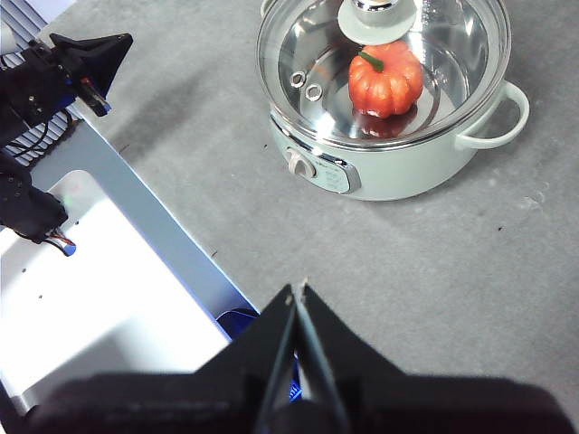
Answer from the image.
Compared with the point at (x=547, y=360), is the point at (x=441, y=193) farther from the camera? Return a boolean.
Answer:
true
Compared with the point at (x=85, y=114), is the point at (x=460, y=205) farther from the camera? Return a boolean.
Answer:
false
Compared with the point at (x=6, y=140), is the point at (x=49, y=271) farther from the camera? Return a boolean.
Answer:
true
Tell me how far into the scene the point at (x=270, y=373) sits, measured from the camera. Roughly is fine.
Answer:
Estimated at 8cm.
